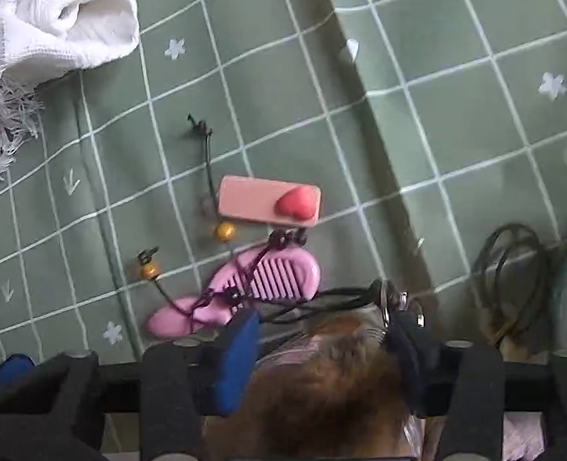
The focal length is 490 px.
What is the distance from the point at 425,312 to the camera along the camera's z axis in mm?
227

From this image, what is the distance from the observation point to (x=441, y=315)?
225mm

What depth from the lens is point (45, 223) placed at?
308 millimetres

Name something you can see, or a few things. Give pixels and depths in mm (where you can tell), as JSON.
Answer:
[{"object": "pink comb", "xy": [247, 286], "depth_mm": 253}, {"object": "coiled cable", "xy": [506, 267]}, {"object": "red heart", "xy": [297, 203], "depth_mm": 240}, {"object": "brown spotted plush toy", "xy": [327, 394]}]

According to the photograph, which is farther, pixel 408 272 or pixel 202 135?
pixel 202 135

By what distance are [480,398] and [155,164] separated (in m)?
0.238

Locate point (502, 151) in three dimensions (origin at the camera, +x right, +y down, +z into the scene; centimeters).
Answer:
(10.4, -3.7, 21.8)

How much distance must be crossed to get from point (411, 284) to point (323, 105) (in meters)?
0.098

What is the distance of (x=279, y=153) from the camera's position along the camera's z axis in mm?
251

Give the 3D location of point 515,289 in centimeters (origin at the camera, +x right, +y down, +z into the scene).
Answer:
(10.8, 2.9, 21.5)

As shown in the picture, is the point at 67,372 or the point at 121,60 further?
the point at 121,60

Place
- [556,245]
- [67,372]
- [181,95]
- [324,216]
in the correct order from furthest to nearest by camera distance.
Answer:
[181,95] → [324,216] → [556,245] → [67,372]

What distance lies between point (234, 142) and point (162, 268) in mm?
80

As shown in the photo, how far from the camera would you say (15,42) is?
21.1 cm

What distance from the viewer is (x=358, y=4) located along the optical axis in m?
0.238

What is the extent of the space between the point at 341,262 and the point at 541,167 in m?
0.108

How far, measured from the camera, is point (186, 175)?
269 millimetres

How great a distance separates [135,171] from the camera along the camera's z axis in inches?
11.04
